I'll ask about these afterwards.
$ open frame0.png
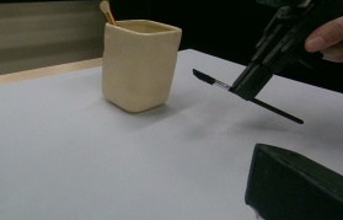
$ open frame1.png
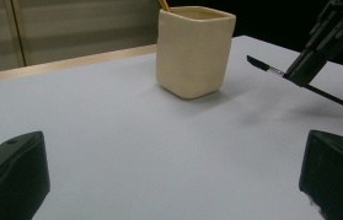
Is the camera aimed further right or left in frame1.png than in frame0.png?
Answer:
left
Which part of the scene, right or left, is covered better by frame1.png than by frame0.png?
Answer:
left
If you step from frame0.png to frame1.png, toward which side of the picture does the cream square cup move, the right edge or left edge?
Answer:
right edge
